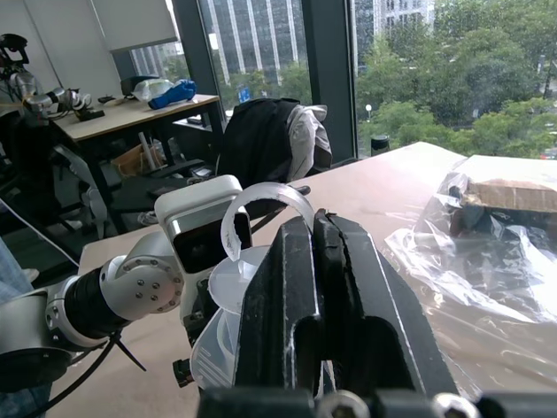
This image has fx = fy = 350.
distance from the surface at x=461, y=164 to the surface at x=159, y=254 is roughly 0.39 metres
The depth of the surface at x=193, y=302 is 0.22 metres.
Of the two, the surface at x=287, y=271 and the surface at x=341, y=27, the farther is the surface at x=341, y=27.
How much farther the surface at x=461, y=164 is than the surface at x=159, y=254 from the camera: 0.19 metres.
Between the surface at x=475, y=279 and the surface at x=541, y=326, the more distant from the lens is the surface at x=475, y=279.
